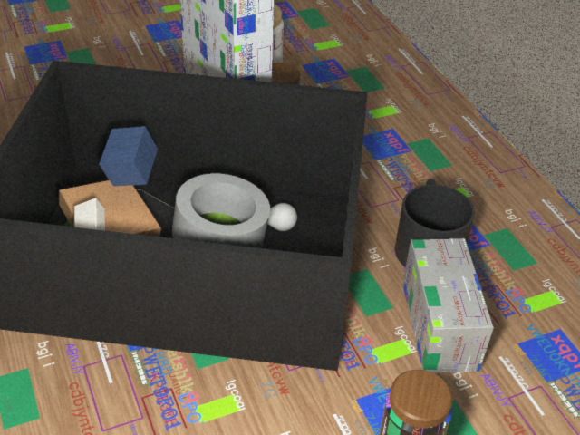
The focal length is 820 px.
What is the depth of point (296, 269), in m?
0.812
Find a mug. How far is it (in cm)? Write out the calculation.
Pixel: (432, 215)
Endpoints: (398, 230), (470, 202)
Size in the image = √((470 − 398)² + (230 − 202)²) = 77 px
Actual size ≈ 9.7 cm
Depth = focal length × actual size / size in the image = 820 × 9.7 / 77 = 103.3 cm
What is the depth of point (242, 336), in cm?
89.4
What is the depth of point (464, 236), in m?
0.994
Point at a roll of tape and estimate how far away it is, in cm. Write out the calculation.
Pixel: (222, 201)
Endpoints: (175, 203), (268, 214)
Size in the image = √((268 − 175)² + (214 − 203)²) = 94 px
Actual size ≈ 10.7 cm
Depth = focal length × actual size / size in the image = 820 × 10.7 / 94 = 93.3 cm
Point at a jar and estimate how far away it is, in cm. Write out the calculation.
Pixel: (417, 405)
Endpoints: (385, 402), (451, 402)
Size in the image = 451 − 385 = 66 px
Actual size ≈ 6.1 cm
Depth = focal length × actual size / size in the image = 820 × 6.1 / 66 = 75.8 cm
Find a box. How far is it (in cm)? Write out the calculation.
Pixel: (446, 306)
Endpoints: (432, 239), (462, 370)
Size in the image = √((462 − 432)² + (370 − 239)²) = 134 px
Actual size ≈ 15.4 cm
Depth = focal length × actual size / size in the image = 820 × 15.4 / 134 = 94.2 cm
